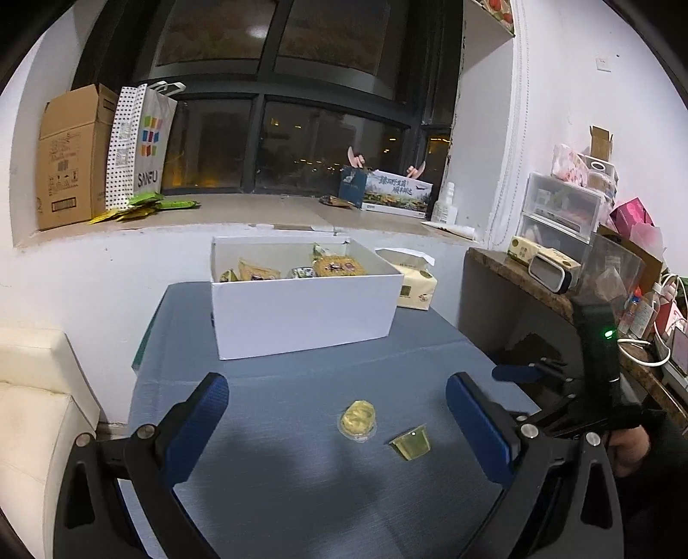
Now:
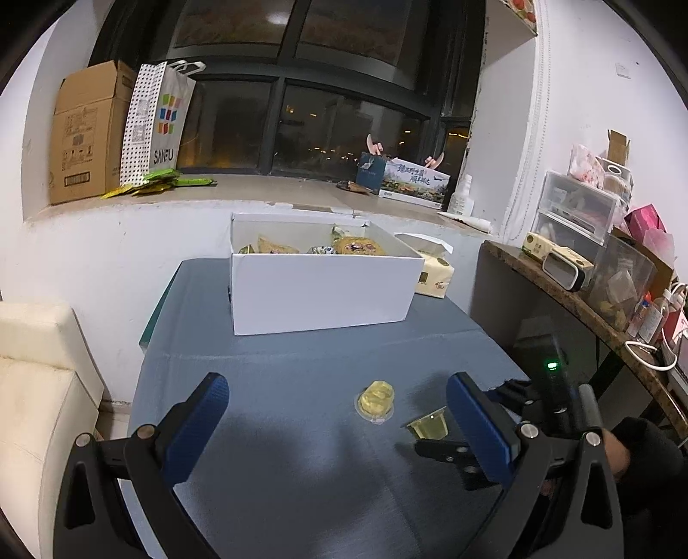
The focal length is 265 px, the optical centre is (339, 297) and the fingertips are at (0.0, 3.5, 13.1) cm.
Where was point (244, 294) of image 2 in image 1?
[227, 320]
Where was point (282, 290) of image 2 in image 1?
[263, 315]
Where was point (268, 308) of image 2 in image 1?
[251, 333]
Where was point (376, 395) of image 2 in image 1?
[357, 414]
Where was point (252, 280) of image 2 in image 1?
[234, 306]
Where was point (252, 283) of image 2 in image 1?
[234, 309]
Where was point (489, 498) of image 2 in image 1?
[475, 509]
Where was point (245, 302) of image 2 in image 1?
[229, 328]
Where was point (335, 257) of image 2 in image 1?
[314, 280]
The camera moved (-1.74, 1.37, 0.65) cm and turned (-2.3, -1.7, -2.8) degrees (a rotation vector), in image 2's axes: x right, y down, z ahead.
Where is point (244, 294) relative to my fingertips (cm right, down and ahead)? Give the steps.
In image 1: (227, 320)
Lens distortion: too large to triangulate
Estimated depth ≈ 30.8 cm
Right of the camera ≈ -11.5 cm
Down from the camera ≈ -0.4 cm
From the fingertips = (right, down, depth) − fingertips = (-11.5, -0.4, 30.8) − (0.0, 3.5, 13.1) = (-11.5, -3.9, 17.7) cm
Between the fingers? no
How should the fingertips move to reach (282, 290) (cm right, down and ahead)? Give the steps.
In image 1: (263, 315)
Lens distortion: too large to triangulate
Estimated depth ≈ 32.6 cm
Right of the camera = (x − centre x) × depth / focal length = (282 − 339) × 32.6 / 265 = -7.0 cm
Down from the camera = (y − centre y) × depth / focal length = (290 − 297) × 32.6 / 265 = -0.9 cm
From the fingertips = (right, down, depth) − fingertips = (-7.0, -0.9, 32.6) − (0.0, 3.5, 13.1) = (-7.0, -4.4, 19.5) cm
Between the fingers? no
